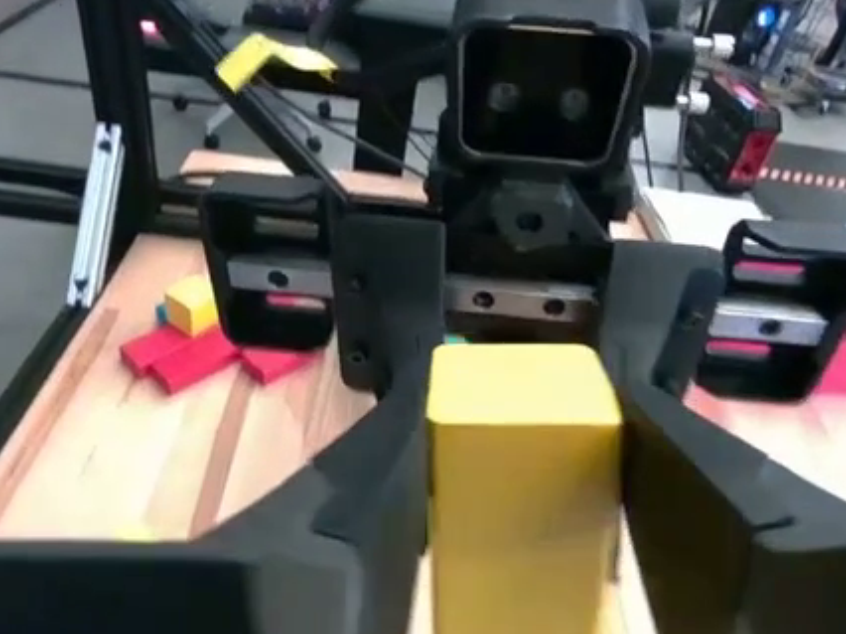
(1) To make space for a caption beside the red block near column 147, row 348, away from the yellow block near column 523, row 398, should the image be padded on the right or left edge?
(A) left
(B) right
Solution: A
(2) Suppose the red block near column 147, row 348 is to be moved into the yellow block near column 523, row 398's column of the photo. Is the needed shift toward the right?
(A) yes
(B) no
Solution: A
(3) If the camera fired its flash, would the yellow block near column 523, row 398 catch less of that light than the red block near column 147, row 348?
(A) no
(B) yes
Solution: A
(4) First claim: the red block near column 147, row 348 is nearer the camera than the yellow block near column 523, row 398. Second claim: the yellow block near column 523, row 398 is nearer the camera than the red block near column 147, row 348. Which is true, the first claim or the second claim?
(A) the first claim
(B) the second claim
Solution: B
